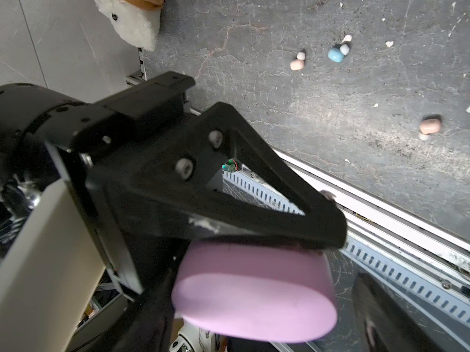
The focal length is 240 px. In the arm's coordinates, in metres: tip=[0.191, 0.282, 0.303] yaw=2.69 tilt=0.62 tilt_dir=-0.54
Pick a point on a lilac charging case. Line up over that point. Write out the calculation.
Lilac charging case: at (248, 292)
Spot straight below the gripper: (262, 284)
Error right in the picture ≈ 0.003 m
Error up in the picture ≈ 0.012 m, ignoring height (the point only appears below the landing spot because of the viewpoint)
Picture right, in the arm's axes = (cos(yaw), sin(yaw)) = (cos(2.69), sin(2.69)) = (-0.900, 0.436)
Picture up, in the arm's axes = (-sin(yaw), cos(yaw)) = (-0.436, -0.900)
Move = error right × picture right + error up × picture up = 0.003 × (-0.900, 0.436) + 0.012 × (-0.436, -0.900) = (-0.008, -0.009) m
Target = tip + move = (0.191, 0.282) + (-0.008, -0.009) = (0.183, 0.273) m
Length of the move = √((-0.008)² + (-0.009)²) = 0.012 m
Already lined up (within 0.02 m)? 0.012 < 0.02, so yes
